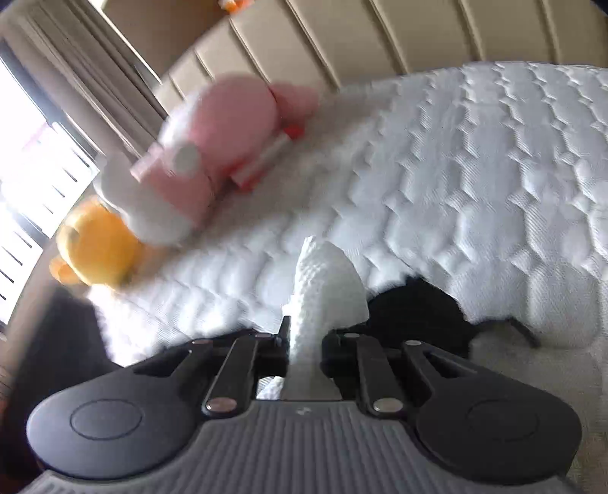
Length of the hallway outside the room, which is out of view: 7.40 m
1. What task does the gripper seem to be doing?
Picking up a white, cloth-like item.
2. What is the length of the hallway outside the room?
The hallway outside the room is 7.40 m long.
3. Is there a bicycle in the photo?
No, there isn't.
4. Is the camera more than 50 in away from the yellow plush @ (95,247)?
nope
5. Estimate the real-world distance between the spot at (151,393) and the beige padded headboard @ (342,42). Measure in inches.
28.1 in
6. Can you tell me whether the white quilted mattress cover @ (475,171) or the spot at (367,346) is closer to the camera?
the spot at (367,346)
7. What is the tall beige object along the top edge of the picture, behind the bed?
It is a padded headboard with vertical seams.
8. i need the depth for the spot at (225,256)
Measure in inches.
16.4 in
